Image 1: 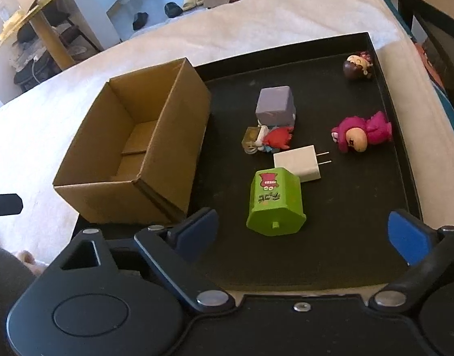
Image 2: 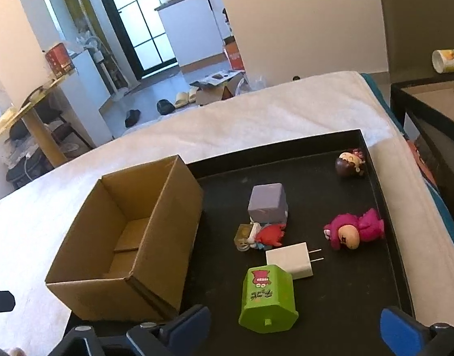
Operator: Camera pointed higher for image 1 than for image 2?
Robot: no
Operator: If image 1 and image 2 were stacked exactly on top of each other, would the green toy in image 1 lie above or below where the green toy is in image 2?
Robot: above
